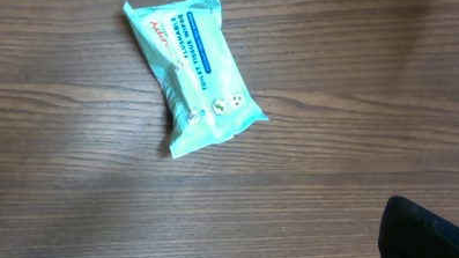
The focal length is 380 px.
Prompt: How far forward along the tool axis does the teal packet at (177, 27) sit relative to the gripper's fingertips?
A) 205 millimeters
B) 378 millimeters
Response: A)

